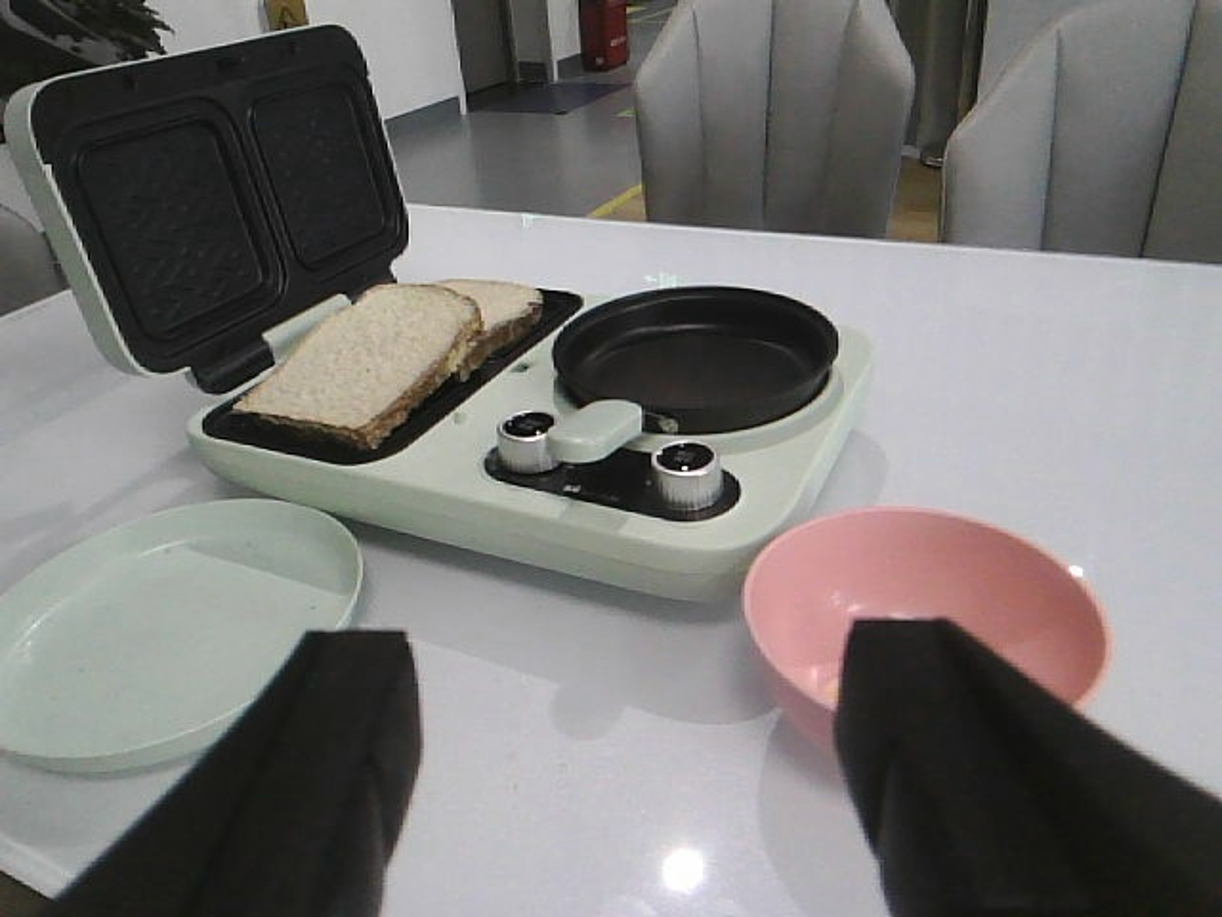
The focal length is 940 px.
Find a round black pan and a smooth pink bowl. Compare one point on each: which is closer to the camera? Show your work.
Round black pan: pixel (715, 358), depth ≈ 57.3 cm
Smooth pink bowl: pixel (888, 562), depth ≈ 41.4 cm
Depths: 41.4 < 57.3
Closer: smooth pink bowl
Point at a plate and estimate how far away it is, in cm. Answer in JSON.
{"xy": [142, 639], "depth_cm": 46.4}
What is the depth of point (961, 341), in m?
0.694
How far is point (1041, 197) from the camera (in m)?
1.209
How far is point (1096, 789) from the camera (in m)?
0.069
